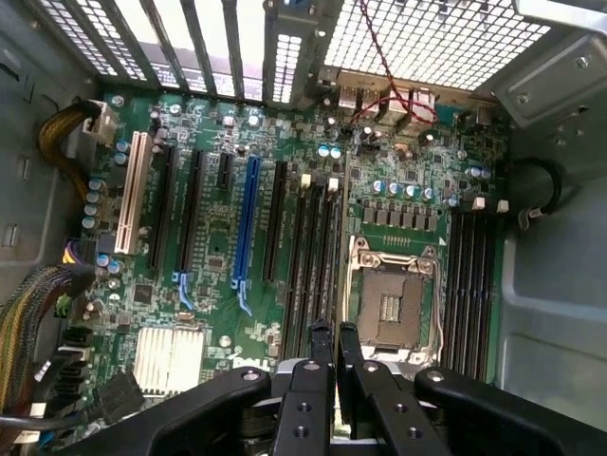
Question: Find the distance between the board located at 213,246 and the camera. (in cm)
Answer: 27.5 centimetres.

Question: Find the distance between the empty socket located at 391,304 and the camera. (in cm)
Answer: 28.5 centimetres.

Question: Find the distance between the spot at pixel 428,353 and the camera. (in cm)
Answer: 28.5 centimetres.

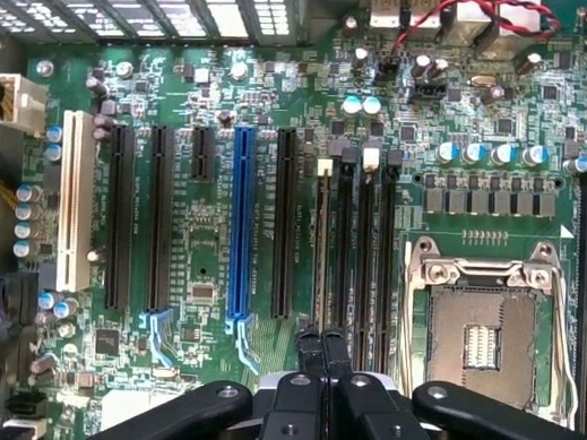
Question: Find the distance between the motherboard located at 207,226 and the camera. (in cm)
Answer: 21.9 centimetres.

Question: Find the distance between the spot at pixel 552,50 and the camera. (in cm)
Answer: 21.4 centimetres.

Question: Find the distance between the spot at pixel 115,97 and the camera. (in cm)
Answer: 22.2 centimetres.

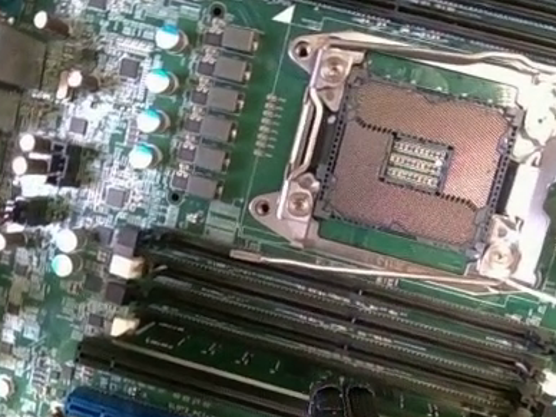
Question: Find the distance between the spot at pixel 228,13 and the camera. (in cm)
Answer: 19.9 centimetres.

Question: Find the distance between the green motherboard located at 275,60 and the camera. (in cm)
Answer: 19.7 centimetres.

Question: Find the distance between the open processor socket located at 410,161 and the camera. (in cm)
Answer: 19.1 centimetres.

